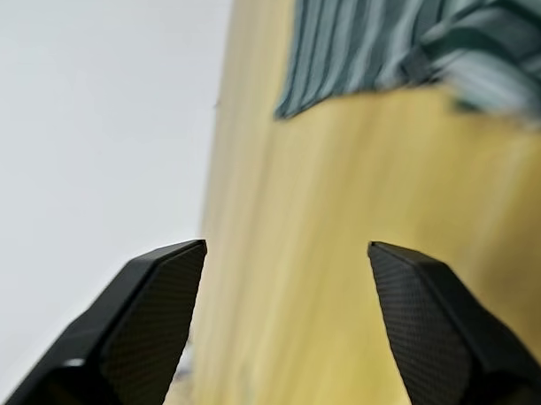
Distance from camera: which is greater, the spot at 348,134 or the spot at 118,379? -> spot at 348,134
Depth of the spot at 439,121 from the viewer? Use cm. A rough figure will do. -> 13
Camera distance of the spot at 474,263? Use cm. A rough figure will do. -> 10
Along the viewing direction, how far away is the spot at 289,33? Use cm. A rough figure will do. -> 32
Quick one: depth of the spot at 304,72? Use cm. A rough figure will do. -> 27
